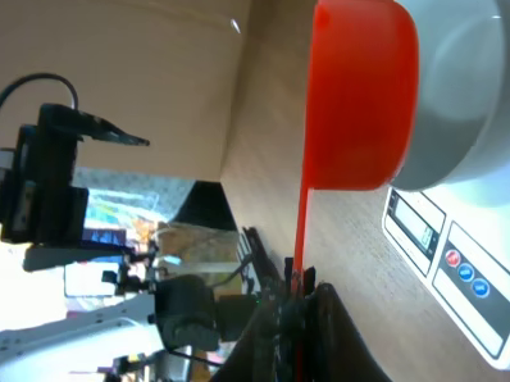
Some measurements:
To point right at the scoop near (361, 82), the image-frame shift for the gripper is up.
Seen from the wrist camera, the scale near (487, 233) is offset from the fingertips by 10.6cm to the right.
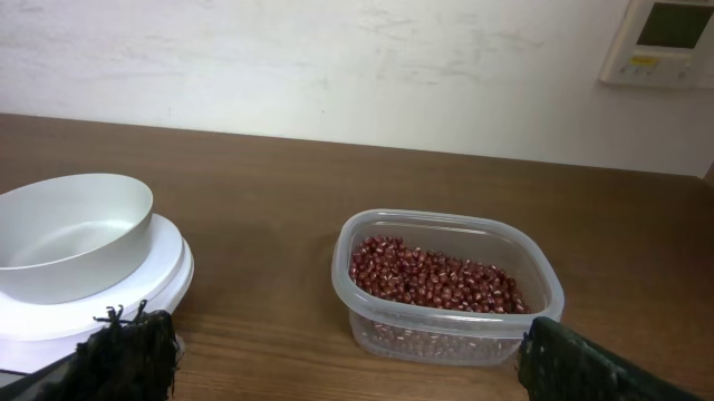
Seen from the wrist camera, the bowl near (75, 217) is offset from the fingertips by 24.4cm to the left.
